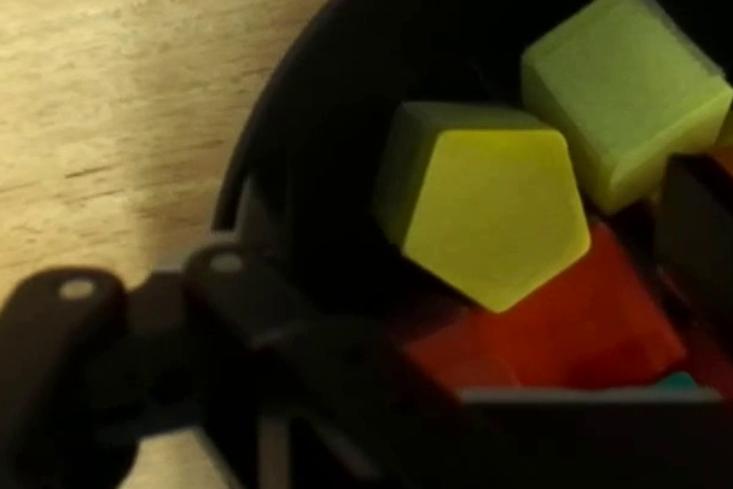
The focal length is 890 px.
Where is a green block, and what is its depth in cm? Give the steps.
Pixel: (628, 89)
Edge pixels: (565, 137), (694, 45)
Size in the image = sqrt((694 - 565)^2 + (137 - 45)^2) = 158 px
Physical size ≈ 3.0 cm
Distance = focal length * physical size / size in the image = 890 * 3.0 / 158 = 16.9 cm
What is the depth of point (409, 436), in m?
0.08
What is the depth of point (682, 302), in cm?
17.6
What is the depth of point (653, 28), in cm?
17.4
